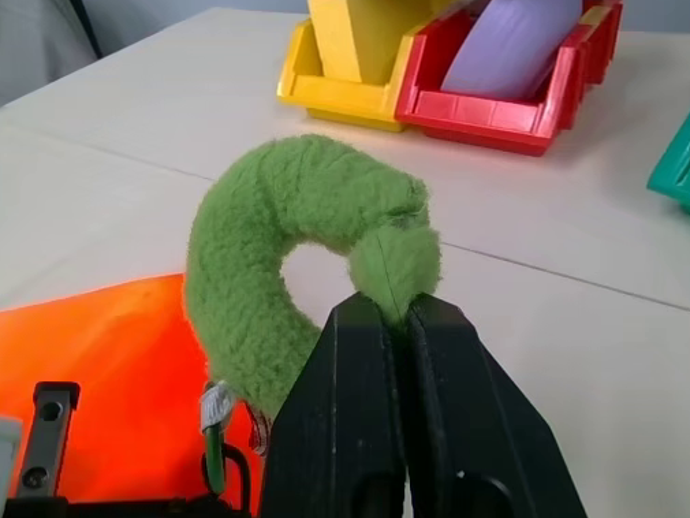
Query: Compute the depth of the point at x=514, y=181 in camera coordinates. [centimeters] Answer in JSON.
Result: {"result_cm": 38}
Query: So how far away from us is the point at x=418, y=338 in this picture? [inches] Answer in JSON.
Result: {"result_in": 3}
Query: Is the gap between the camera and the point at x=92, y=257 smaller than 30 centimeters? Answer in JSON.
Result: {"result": false}
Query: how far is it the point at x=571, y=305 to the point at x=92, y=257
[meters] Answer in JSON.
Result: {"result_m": 0.32}
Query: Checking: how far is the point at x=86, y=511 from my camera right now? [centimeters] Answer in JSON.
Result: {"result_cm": 15}
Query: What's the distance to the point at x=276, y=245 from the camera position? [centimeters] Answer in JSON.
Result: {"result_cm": 11}
